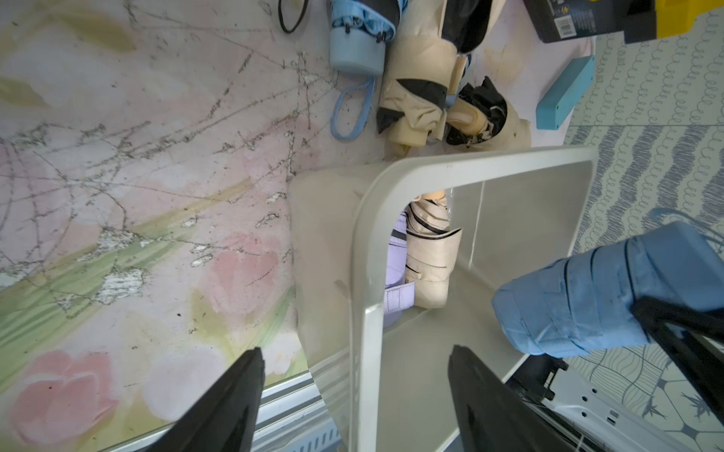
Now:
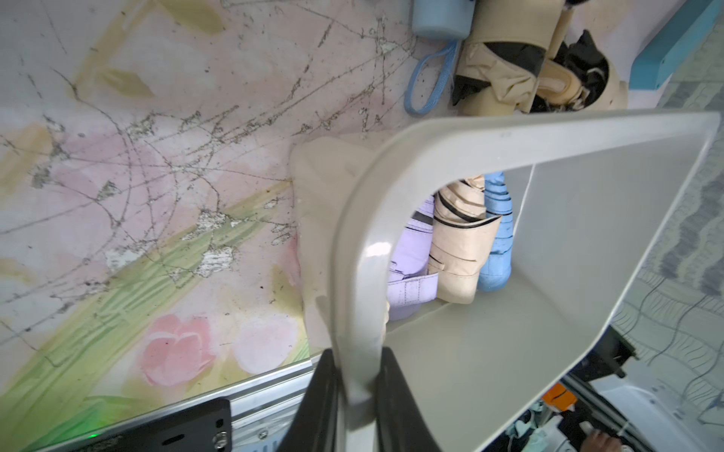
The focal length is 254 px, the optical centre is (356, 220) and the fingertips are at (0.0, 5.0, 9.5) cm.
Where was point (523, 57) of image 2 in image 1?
[427, 91]
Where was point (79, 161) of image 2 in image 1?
out of view
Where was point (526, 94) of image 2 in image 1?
[434, 123]
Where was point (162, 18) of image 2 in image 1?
[62, 32]
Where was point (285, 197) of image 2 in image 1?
[206, 215]
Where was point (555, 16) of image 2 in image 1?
[451, 60]
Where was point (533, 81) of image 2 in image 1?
[439, 112]
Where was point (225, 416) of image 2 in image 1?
out of view
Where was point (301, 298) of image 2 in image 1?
[228, 326]
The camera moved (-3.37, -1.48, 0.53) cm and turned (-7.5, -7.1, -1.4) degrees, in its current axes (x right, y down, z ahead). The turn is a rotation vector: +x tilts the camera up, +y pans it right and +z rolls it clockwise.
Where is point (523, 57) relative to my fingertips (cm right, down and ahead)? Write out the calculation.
Same point in image 1: (427, 91)
Lens distortion: small
With the camera's turn undone = (427, 91) rotated by (7.5, 7.1, 1.4) degrees = (474, 41)
Parallax in x = 474 - 523 = -49 px
Pixels from centre = 474 - 356 = 118 px
Depth = (focal length * move right - pixels from centre * move ahead) / parallax = (254 * (-3.37) - 118 * 0.53) / (-49) = (-855.98 - 62.54) / (-49) = -918.52 / (-49) = 18.7 cm
Right of the camera ≈ 12.3 cm
Down from the camera ≈ -11.2 cm
Offset = (right, down, depth) - fingertips = (12.3, -11.2, 18.7) - (0.0, 5.0, 9.5) = (12.3, -16.2, 9.2) cm
If I closed now, would that point be between the fingertips? no
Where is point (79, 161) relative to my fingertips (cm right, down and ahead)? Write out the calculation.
Same point in image 1: out of view, so can't triangulate
Depth ≈ 13.6 cm
Right of the camera ≈ -14.9 cm
Down from the camera ≈ -2.9 cm
Offset = (right, down, depth) - fingertips = (-14.9, -2.9, 13.6) - (0.0, 5.0, 9.5) = (-14.9, -7.9, 4.1) cm
If I closed now, would that point be between the fingertips? no
